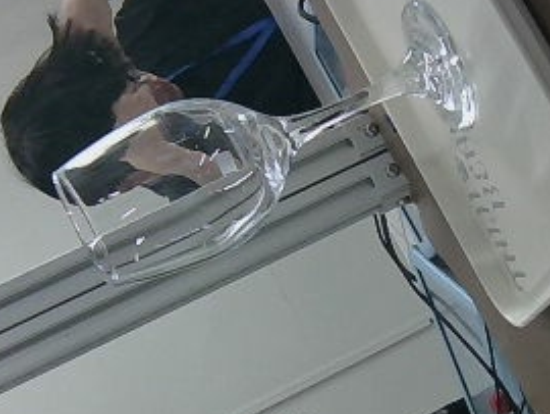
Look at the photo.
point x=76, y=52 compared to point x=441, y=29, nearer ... Point x=441, y=29.
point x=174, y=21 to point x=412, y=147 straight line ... 40 inches.
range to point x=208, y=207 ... 18 inches.
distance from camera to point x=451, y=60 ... 18 inches.
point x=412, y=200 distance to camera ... 26 inches.
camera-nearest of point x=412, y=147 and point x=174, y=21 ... Point x=412, y=147.
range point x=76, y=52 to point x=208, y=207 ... 37 inches.
